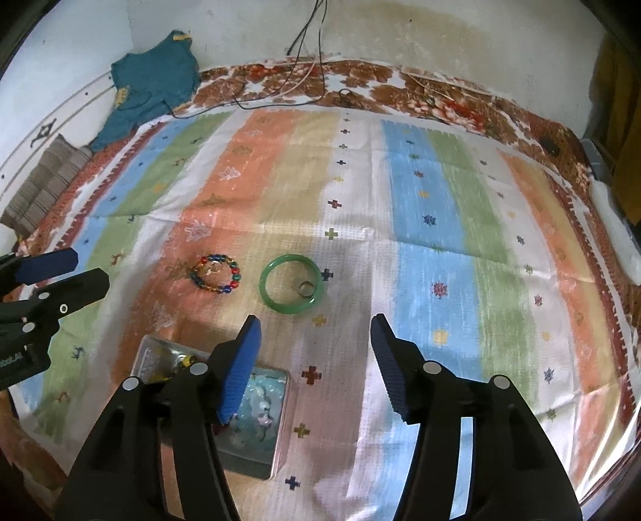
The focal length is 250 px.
far object the surface at (358, 361) vs the surface at (174, 103): The surface at (174, 103)
the surface at (309, 362) camera range: 23.1 centimeters
Euclidean the surface at (309, 362)–the surface at (358, 361): 4.9 centimeters
the surface at (428, 407) camera depth: 6.0 centimeters
the surface at (313, 470) depth (from camera): 16.2 centimeters
line length the surface at (499, 109) to the surface at (259, 97): 80.3 centimeters
